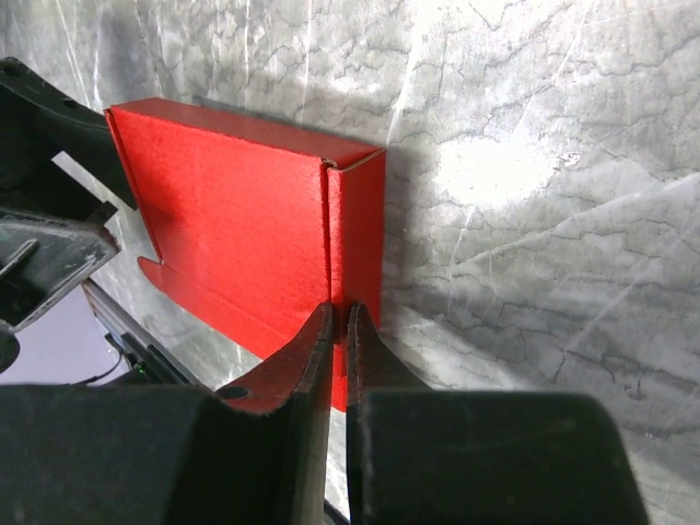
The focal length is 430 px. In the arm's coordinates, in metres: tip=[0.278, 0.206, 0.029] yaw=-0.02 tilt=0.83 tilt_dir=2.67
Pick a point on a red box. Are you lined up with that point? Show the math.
Red box: at (264, 212)
Spot straight below the gripper: (379, 290)
Offset right in the image ≈ -0.029 m
Offset up in the image ≈ 0.031 m
Image right, in the arm's axes = (cos(yaw), sin(yaw)) = (cos(-0.02), sin(-0.02)) = (1.000, -0.020)
Image up, in the arm's axes = (-sin(yaw), cos(yaw)) = (0.020, 1.000)
Move = offset right × image right + offset up × image up = -0.029 × (1.000, -0.020) + 0.031 × (0.020, 1.000) = (-0.028, 0.032) m
Goal = tip + move = (0.278, 0.206) + (-0.028, 0.032) = (0.250, 0.238) m
Length of the move = √((-0.028)² + 0.032²) = 0.043 m
Lined up (within 0.02 m)? 0.043 ≥ 0.02, so no
